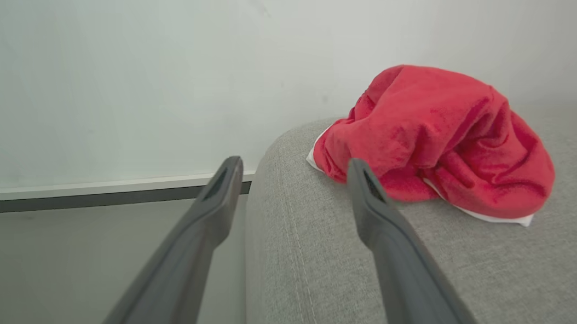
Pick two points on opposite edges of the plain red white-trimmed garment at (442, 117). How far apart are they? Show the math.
Real size ≈ 8.8 cm
Edge pixels: (423, 200), (453, 71)
Apparent size = √((453 - 423)² + (200 - 71)²) = 132 px
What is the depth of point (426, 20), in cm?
50.8
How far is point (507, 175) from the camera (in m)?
0.161
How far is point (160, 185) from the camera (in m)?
0.611
